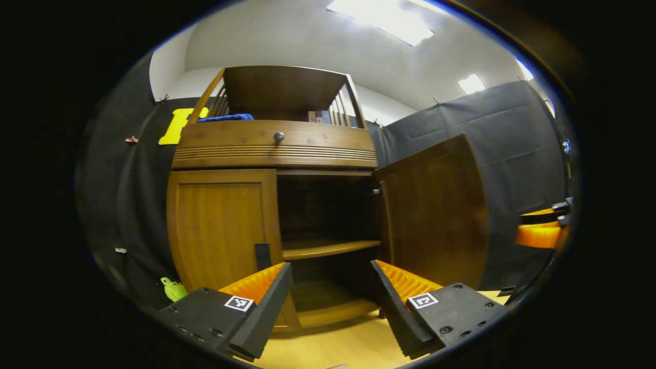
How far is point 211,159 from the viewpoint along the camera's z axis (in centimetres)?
32.3

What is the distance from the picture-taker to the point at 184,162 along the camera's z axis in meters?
0.295

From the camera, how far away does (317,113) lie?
78.3 centimetres

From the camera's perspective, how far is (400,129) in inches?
52.93

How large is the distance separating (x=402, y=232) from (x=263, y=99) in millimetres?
924

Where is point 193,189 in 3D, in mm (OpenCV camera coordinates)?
(-307, 8, 293)

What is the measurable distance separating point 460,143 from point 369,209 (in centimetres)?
33.7

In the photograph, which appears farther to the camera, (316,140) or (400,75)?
(400,75)

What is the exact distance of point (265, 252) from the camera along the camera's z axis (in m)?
0.298

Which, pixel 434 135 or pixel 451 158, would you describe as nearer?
pixel 451 158

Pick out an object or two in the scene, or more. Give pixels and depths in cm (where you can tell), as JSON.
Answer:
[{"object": "pale wooden floor", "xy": [338, 348]}, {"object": "blue cloth", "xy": [225, 117], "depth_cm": 40.2}]

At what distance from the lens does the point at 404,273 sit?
0.100 meters

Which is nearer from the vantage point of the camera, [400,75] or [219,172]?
[219,172]

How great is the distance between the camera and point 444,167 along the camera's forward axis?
0.259 m

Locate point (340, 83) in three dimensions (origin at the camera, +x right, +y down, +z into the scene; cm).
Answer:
(8.1, -60.8, 70.0)

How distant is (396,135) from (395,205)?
1.253 meters

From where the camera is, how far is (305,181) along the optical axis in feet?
1.588

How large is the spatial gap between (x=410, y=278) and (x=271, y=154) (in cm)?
38.3
